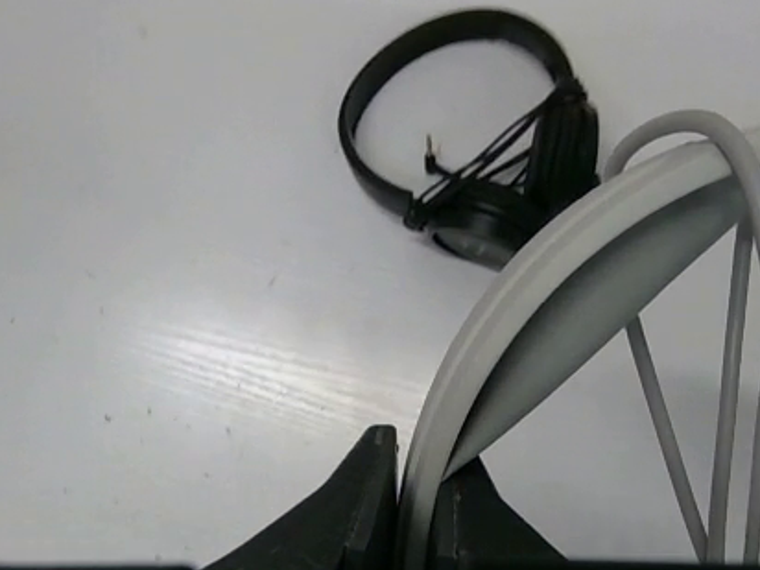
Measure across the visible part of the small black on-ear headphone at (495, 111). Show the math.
Physical size ≈ 14.3 cm
Edge pixels: (384, 207), (563, 53)
Size in the image = sqrt((563 - 384)^2 + (207 - 53)^2) = 236 px
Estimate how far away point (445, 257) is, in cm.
45.8
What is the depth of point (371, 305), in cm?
45.4
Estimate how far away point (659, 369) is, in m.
0.449
